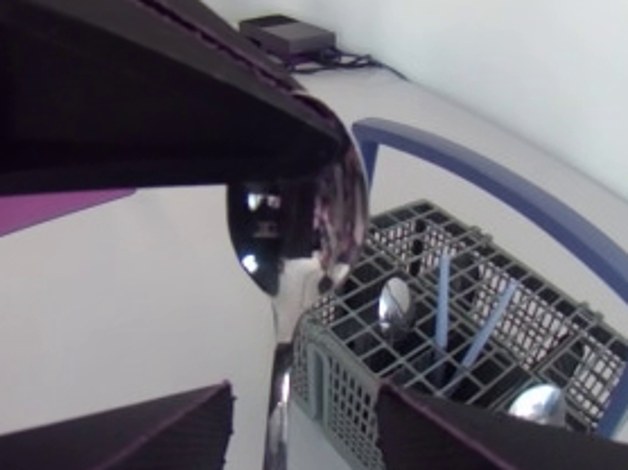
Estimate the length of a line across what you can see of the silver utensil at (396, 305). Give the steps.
True size ≈ 3.7 cm
Edge pixels: (393, 344), (399, 279)
Size in the image = √((399 - 393)² + (344 - 279)²) = 65 px
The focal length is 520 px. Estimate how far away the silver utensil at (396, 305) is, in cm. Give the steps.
Depth = focal length · true size / size in the image = 520 · 3.7 / 65 = 29.6 cm
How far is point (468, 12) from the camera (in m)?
0.756
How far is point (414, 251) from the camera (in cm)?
35.1
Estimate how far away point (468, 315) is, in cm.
29.4
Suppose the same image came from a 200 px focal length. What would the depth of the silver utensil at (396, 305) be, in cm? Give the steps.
Depth = focal length · true size / size in the image = 200 · 3.7 / 65 = 11.4 cm
